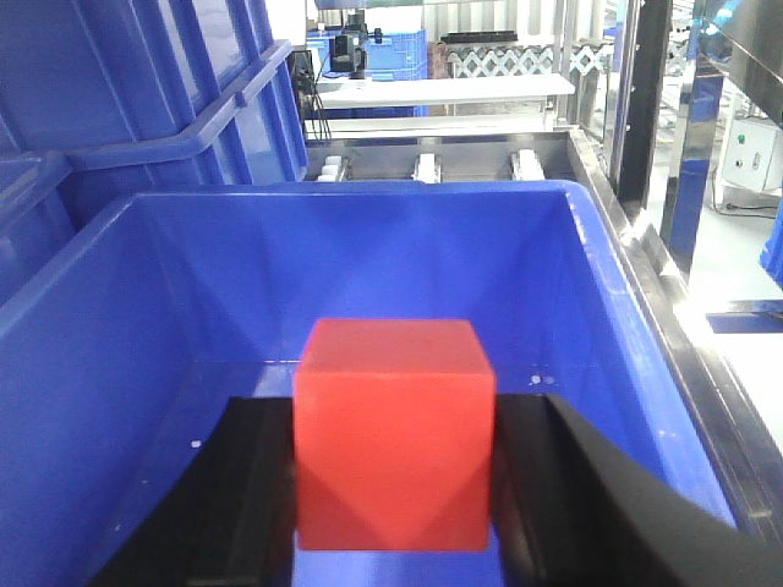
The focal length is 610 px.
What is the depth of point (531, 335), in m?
0.521
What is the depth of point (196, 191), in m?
0.483
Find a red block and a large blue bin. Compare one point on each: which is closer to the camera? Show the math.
Red block: at (395, 394), depth ≈ 10.2 cm
Large blue bin: at (180, 305), depth ≈ 53.1 cm
Compare the depths: 10.2 < 53.1
Answer: red block
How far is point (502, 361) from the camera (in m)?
0.536
